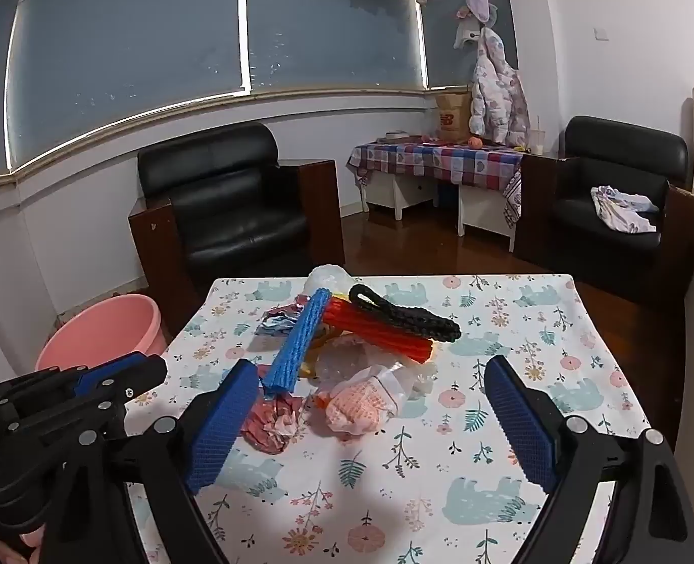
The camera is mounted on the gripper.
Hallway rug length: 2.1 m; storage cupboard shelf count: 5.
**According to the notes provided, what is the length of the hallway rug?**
2.1 m

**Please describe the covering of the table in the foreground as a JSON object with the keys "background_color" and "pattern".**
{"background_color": "white", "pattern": "plants, flowers and animals"}

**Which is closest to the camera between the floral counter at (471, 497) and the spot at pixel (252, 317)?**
The floral counter at (471, 497).

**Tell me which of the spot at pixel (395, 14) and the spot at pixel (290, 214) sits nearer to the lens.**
The spot at pixel (290, 214).

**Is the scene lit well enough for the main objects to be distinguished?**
Yes, the lighting is sufficient for the main objects to be clearly distinguished.

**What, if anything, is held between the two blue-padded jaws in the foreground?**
The jaws are open and are not holding anything.

